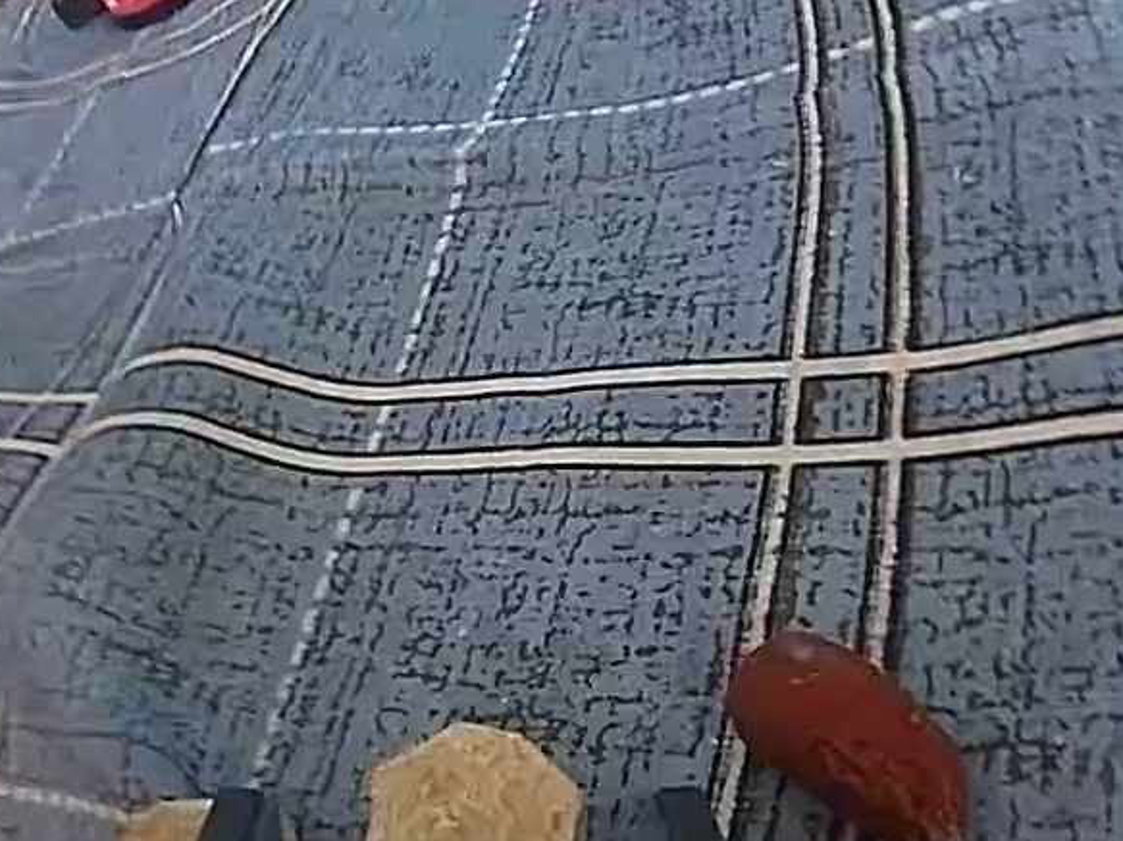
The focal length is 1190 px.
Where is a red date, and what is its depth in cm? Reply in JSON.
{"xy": [852, 741], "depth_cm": 12.1}
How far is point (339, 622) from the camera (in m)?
0.18
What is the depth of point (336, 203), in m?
0.24
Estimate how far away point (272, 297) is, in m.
0.23
